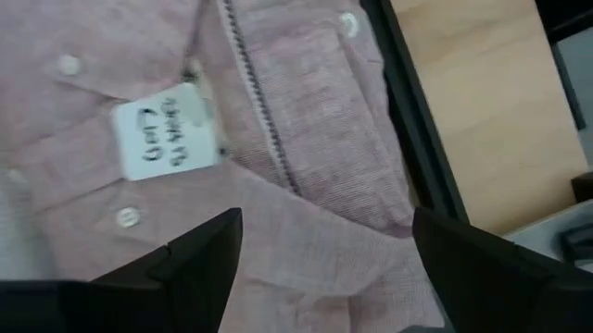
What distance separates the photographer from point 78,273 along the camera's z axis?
0.536ft

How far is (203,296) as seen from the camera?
0.240 ft

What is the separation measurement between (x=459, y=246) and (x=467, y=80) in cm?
18.3

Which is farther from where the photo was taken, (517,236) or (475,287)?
(517,236)

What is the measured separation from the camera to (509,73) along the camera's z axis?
219 millimetres

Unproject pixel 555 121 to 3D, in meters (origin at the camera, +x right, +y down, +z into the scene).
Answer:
(0.193, -0.035, 0.222)

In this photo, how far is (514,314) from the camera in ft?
0.20

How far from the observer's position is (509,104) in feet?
0.72

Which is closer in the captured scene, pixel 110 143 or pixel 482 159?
pixel 110 143

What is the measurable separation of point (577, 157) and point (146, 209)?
0.30 metres

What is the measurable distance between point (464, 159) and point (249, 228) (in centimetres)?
16.5

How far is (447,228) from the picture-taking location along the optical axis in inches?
3.29

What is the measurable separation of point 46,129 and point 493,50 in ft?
0.95

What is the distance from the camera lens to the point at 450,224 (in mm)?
85

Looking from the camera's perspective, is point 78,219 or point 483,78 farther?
point 483,78

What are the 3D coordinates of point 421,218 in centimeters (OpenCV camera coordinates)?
(4.0, 1.7, 9.8)

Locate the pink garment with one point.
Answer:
[306, 121]

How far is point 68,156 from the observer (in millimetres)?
156
